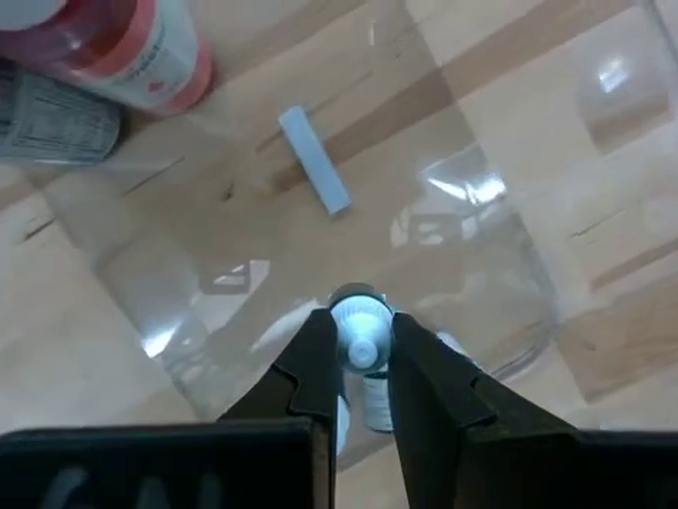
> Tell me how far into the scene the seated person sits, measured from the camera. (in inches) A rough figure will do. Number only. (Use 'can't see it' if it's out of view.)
can't see it
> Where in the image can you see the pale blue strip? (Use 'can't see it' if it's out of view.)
314,160
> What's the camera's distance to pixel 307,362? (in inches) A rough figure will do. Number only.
3
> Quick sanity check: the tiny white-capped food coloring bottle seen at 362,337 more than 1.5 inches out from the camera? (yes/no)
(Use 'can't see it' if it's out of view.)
Yes.
